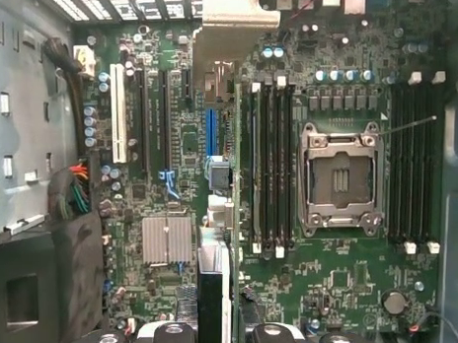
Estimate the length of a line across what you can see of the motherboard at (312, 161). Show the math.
Actual size ≈ 30.2 cm
Endpoints: (102, 166), (440, 159)
Size in the image = √((440 − 102)² + (166 − 159)²) = 338 px
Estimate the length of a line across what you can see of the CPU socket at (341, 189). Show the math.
Actual size ≈ 8.3 cm
Endpoints: (341, 133), (341, 227)
Size in the image = 227 − 133 = 94 px
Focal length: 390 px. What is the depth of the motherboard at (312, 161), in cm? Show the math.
Depth = focal length × actual size ÷ size in the image = 390 × 30.2 ÷ 338 = 34.8 cm
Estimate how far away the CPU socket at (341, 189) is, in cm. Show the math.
Depth = focal length × actual size ÷ size in the image = 390 × 8.3 ÷ 94 = 34.4 cm
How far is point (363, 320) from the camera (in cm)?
35.9
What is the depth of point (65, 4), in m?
0.293
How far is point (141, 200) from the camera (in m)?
0.356
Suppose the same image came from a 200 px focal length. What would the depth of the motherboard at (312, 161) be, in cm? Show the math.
Depth = focal length × actual size ÷ size in the image = 200 × 30.2 ÷ 338 = 17.9 cm
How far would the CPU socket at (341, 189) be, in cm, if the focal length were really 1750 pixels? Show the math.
Depth = focal length × actual size ÷ size in the image = 1750 × 8.3 ÷ 94 = 154.5 cm
